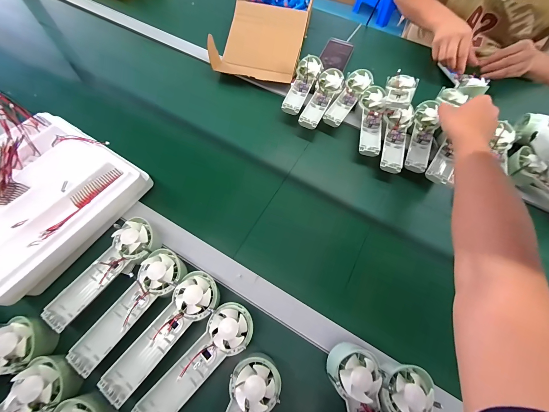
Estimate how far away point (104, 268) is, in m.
0.338
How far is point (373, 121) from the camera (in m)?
0.500
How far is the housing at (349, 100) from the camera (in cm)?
55.0
